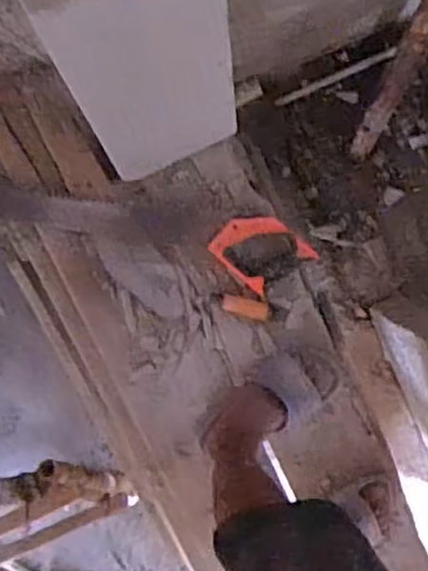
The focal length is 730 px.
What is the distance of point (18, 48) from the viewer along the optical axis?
1.079 meters

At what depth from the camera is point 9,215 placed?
48.68 inches

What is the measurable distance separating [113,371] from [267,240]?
13.80 inches

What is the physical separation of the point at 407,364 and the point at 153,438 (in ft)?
3.403

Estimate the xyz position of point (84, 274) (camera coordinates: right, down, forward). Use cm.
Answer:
(-21.8, -1.8, 123.7)

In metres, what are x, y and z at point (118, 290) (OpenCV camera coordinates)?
(-0.161, 0.009, 1.235)

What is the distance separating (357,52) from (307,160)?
382 millimetres

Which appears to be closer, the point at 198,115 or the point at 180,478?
the point at 198,115

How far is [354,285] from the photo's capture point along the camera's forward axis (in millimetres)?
2539

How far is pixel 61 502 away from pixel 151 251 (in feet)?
2.321

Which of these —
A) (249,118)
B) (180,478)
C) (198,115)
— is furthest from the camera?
(249,118)

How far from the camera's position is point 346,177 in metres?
2.490

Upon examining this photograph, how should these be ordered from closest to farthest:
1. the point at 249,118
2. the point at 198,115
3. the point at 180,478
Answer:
the point at 198,115
the point at 180,478
the point at 249,118

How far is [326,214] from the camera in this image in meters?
2.488

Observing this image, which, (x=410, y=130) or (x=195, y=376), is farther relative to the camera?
(x=410, y=130)

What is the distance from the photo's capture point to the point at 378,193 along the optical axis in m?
2.510

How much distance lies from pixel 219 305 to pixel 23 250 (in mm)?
342

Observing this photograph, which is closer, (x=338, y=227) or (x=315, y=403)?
(x=315, y=403)

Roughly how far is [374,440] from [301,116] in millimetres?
1419

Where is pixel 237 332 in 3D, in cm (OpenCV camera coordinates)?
(4.0, 8.1, 125.2)

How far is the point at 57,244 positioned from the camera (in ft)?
4.063

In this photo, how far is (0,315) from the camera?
8.094ft

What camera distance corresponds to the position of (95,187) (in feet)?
3.988
